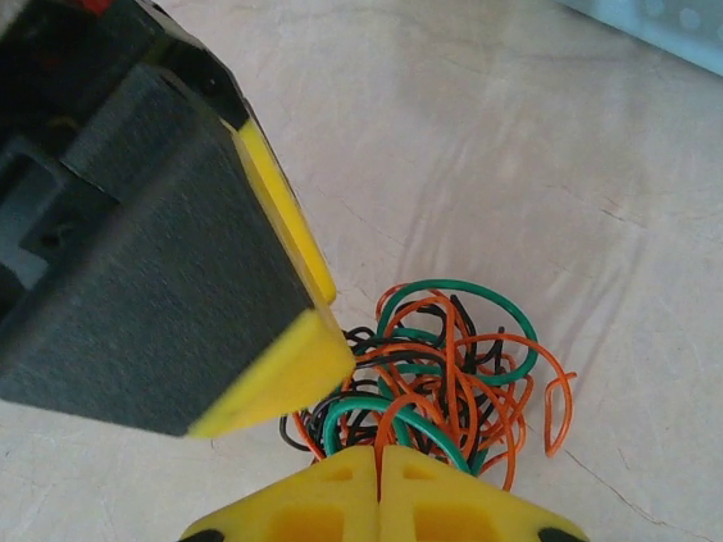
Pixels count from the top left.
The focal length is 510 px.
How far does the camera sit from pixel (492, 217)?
approximately 7.9in
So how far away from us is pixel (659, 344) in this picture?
approximately 6.3in
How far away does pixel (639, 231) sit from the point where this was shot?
approximately 7.0in
